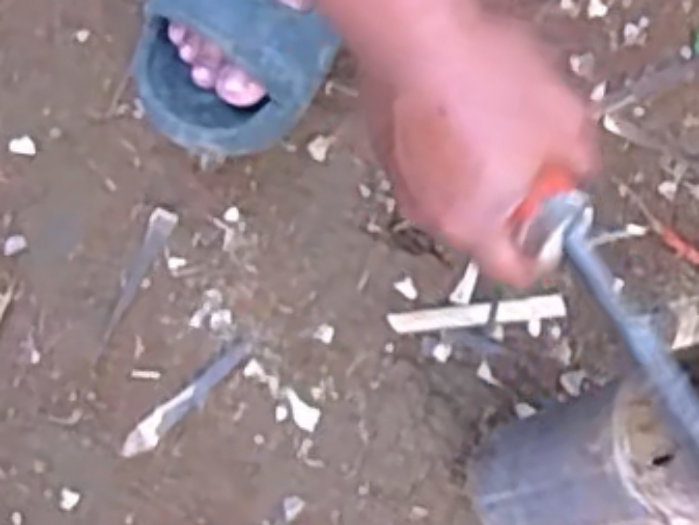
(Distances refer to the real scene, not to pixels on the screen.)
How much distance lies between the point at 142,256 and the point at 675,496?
0.374 metres

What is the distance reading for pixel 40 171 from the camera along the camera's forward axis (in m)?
0.756

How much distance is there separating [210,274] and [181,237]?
3.0cm

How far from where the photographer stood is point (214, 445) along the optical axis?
0.715m

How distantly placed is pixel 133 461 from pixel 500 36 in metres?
0.372

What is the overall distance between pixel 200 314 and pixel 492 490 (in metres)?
0.214

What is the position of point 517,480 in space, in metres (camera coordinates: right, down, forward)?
(0.087, 0.112, 0.614)

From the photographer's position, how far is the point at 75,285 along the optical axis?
738 millimetres

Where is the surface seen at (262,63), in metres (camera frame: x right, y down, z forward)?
(-0.051, -0.116, 0.703)

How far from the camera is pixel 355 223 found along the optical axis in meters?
0.747

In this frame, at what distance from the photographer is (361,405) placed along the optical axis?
28.04 inches

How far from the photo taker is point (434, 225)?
0.494 m

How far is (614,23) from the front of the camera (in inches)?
31.62

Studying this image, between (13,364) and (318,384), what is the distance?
184 mm

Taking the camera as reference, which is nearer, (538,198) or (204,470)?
(538,198)

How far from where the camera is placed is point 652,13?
0.803m

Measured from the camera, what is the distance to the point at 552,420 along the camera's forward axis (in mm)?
601

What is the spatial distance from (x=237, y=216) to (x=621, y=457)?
323 mm

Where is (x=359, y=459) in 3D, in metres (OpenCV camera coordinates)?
(0.006, 0.116, 0.704)
